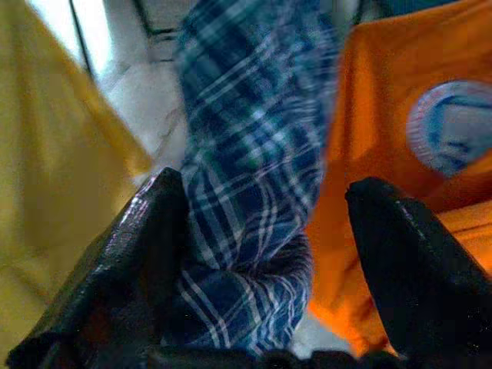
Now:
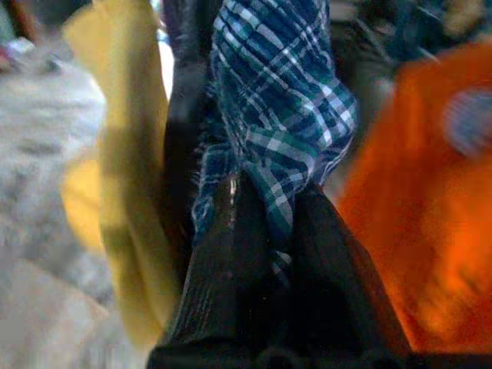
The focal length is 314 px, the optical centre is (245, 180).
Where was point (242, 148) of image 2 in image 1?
moved
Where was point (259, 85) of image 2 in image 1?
moved
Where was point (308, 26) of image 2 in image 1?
moved
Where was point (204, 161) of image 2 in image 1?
moved
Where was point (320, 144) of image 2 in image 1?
moved
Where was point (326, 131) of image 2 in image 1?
moved
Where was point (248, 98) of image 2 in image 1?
moved
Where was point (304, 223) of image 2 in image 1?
on the gripper
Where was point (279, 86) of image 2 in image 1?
moved
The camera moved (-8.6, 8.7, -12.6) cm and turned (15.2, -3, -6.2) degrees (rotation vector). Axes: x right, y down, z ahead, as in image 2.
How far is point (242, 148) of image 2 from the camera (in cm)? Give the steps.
In image 1: it moved, so can't triangulate
Estimated depth ≈ 8.6 cm
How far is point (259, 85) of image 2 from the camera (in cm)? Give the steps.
In image 1: it moved, so can't triangulate
Estimated depth ≈ 8.8 cm
